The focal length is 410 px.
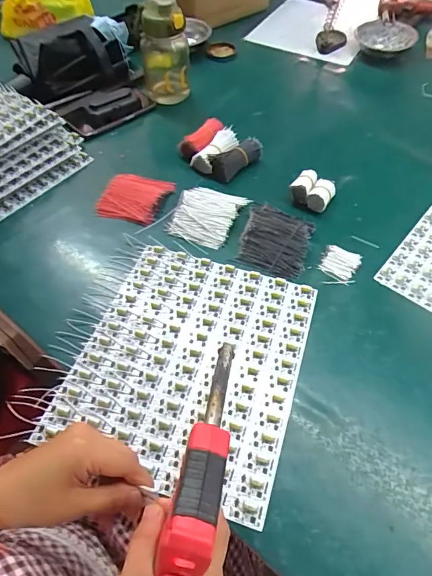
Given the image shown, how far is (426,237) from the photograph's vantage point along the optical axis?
1.956 feet

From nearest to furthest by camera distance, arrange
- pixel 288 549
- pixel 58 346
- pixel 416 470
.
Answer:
pixel 288 549 < pixel 416 470 < pixel 58 346

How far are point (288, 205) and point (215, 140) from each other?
0.172m

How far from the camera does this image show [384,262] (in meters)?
0.571

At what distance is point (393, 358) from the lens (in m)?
0.489

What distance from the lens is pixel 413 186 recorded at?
2.191ft

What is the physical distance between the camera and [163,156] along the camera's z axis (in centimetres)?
75.0

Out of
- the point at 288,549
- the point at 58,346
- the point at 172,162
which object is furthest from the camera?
the point at 172,162

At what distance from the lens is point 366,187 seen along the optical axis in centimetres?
67.3

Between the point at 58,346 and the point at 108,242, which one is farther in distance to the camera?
the point at 108,242

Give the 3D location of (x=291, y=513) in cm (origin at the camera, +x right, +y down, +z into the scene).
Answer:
(7.1, 21.3, 38.7)

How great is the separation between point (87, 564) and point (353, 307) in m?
0.411

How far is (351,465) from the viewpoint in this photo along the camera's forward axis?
0.415 m

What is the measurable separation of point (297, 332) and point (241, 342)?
7.1cm

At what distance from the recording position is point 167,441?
0.420 m

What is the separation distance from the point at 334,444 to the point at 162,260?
1.033ft

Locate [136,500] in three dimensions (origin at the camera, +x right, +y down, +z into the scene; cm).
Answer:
(-6.3, 16.8, 32.6)

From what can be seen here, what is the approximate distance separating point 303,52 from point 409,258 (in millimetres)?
603

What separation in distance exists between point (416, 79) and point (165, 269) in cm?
67.4

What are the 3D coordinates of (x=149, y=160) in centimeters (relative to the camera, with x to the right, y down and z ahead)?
(-12.0, -23.1, 74.6)

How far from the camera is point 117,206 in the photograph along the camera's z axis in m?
0.622

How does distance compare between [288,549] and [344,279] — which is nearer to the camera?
[288,549]

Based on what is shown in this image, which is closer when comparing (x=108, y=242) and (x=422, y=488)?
(x=422, y=488)
